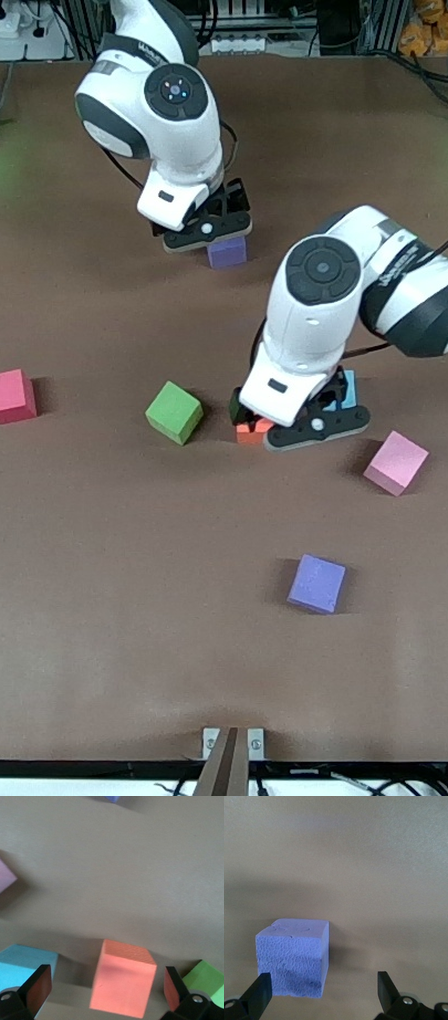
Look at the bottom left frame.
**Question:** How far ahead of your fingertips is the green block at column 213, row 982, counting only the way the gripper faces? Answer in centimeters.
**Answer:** About 6.3 centimeters, forward only.

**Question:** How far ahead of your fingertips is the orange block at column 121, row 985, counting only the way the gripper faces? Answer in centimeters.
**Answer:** About 4.0 centimeters, forward only.

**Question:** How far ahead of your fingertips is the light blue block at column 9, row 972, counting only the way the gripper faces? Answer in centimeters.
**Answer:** About 3.3 centimeters, forward only.

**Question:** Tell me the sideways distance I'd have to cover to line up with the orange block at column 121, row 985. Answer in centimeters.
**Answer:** 1.2 centimeters right.

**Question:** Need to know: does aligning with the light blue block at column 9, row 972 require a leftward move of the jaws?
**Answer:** Yes.

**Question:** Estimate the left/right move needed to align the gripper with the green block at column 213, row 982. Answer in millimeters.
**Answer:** Roughly 122 millimeters right for the green block at column 213, row 982.

